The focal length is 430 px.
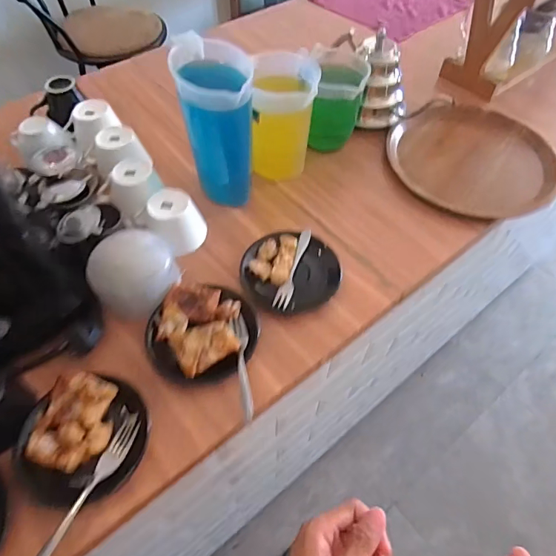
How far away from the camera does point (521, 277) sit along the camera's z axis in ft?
5.761

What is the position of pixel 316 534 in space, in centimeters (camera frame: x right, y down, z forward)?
(3.2, 21.1, 35.2)

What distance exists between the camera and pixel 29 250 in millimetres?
497

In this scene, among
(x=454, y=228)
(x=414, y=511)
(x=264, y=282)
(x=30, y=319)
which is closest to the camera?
(x=30, y=319)

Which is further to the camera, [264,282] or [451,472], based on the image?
[451,472]

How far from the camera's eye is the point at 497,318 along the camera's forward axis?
5.569 feet

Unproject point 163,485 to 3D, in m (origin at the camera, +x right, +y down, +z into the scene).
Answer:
(-0.122, 0.222, 0.456)

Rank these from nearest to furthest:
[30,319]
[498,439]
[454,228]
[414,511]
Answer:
[30,319] < [454,228] < [414,511] < [498,439]

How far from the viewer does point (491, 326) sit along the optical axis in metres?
1.668

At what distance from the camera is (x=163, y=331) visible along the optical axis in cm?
54.0

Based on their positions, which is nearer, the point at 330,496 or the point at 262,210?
the point at 262,210

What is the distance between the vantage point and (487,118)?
0.813 meters

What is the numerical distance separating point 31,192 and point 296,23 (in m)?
0.751

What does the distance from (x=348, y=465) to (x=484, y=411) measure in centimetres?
56.0

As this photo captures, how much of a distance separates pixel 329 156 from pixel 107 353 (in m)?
0.501

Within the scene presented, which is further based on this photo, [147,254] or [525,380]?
[525,380]

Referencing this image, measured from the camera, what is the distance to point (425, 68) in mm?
937

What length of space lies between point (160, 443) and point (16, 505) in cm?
15.2

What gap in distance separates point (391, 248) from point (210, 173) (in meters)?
0.303

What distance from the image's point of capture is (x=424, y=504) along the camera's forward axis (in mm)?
1305

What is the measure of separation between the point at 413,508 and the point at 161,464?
111.8 centimetres

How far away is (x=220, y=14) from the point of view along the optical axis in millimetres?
1863

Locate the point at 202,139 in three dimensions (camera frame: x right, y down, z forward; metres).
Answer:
(-0.107, -0.196, 0.602)
